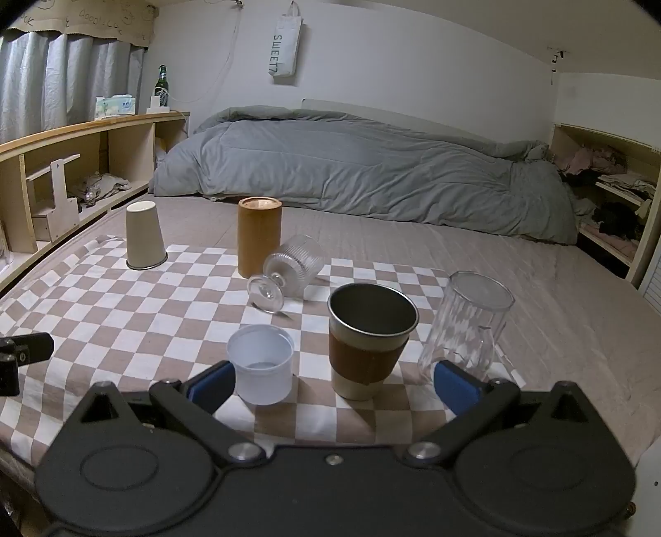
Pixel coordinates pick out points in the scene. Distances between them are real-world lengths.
Input: Based on this photo, what's the distance between the point at x=412, y=150 and the point at x=264, y=76?
Output: 78.0 cm
Input: Find which of the point at x=412, y=150 and the point at x=378, y=352 lies farther from the camera.
Output: the point at x=412, y=150
Input: dist the point at x=128, y=224 to the point at x=322, y=184?
Output: 75.3 cm
Input: If you measured straight from the point at x=533, y=203 to the point at x=349, y=402 with a ruler, what would you get?
Output: 131.8 cm
Input: Range to the point at x=322, y=184?
Output: 107.1 cm
Input: Of the point at x=349, y=402 and the point at x=264, y=76, is the latter farther from the camera? (yes/no)
Output: yes
